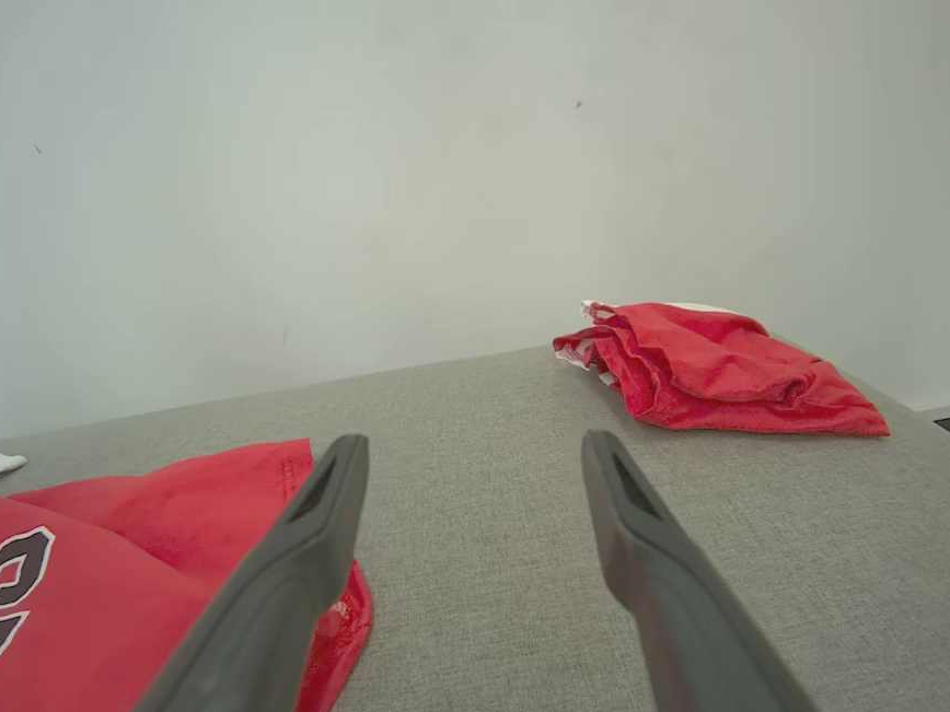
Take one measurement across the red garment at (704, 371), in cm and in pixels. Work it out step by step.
Actual size ≈ 20.3 cm
Opposite edges: (555, 351), (860, 392)
Size in the image = sqrt((860 - 555)^2 + (392 - 351)^2) = 308 px
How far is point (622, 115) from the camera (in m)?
0.576
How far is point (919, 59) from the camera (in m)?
0.582
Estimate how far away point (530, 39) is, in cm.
53.8
